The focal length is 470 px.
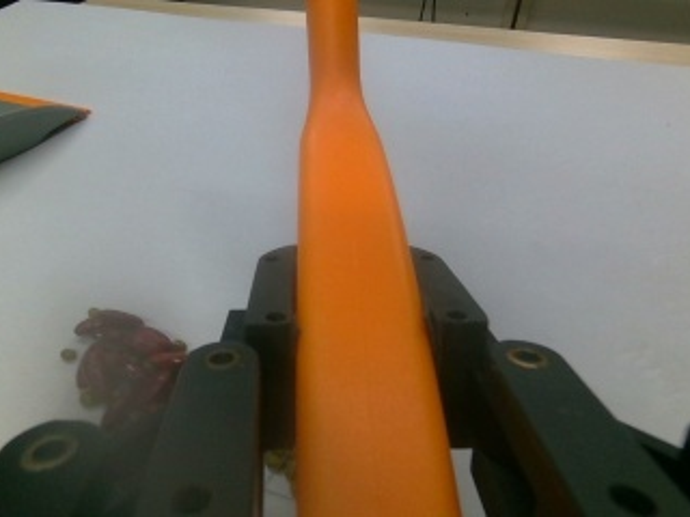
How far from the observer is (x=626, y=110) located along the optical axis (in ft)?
0.897

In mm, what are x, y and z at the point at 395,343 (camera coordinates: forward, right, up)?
(79, 8, -14)

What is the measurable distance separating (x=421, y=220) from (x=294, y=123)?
105mm

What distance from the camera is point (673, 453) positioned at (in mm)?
65

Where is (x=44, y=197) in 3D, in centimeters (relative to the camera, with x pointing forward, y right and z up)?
(21.4, -14.6, 3.0)

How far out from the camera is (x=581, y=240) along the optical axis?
0.644ft

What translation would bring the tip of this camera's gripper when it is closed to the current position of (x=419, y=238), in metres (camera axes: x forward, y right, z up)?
(0.083, 0.031, 0.017)

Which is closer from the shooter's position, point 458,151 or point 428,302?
point 428,302

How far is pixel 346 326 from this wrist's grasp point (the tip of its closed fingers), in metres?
0.032

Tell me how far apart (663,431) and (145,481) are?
136 mm

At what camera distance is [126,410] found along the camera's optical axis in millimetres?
127

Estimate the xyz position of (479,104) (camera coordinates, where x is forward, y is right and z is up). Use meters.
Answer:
(0.280, 0.077, 0.090)

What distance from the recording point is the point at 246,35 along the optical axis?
365 mm

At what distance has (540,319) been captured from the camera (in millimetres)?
166

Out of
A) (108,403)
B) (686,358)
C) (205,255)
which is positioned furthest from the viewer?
(205,255)

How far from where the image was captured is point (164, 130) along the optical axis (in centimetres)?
25.9

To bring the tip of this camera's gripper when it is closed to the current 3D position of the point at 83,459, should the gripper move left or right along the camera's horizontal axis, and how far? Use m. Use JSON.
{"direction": "left", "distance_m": 0.030}

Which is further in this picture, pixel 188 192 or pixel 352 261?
pixel 188 192

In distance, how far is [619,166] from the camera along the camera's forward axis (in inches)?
9.21

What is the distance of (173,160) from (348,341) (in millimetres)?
194

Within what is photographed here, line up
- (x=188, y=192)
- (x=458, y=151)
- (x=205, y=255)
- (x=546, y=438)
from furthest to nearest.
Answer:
(x=458, y=151) > (x=188, y=192) > (x=205, y=255) > (x=546, y=438)

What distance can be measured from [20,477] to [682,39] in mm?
1529

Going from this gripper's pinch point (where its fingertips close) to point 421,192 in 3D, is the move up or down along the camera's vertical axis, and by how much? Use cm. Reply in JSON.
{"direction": "up", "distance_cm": 3.8}

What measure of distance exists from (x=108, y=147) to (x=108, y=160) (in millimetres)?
14

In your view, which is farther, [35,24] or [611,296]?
[35,24]

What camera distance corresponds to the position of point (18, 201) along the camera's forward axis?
21.2 cm

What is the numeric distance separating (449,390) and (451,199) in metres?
0.146
